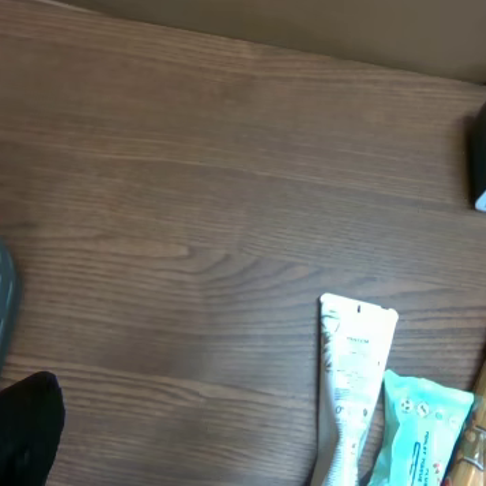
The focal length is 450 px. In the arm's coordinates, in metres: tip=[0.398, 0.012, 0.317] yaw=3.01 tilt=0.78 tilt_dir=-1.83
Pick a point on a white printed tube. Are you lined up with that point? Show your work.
White printed tube: at (358, 324)
Going straight down, the gripper lands at: (241, 389)
Error right in the image ≈ 0.105 m
Error up in the image ≈ 0.059 m
Image right, in the arm's axes = (cos(yaw), sin(yaw)) = (cos(3.01), sin(3.01)) = (-0.991, 0.131)
Image up, in the arm's axes = (-sin(yaw), cos(yaw)) = (-0.131, -0.991)
Move = error right × image right + error up × image up = 0.105 × (-0.991, 0.131) + 0.059 × (-0.131, -0.991) = (-0.112, -0.045) m
Target = tip + move = (0.398, 0.012) + (-0.112, -0.045) = (0.286, -0.033) m
Length of the move = √((-0.112)² + (-0.045)²) = 0.121 m
Lined up (within 0.02 m)? 0.121 ≥ 0.02, so no
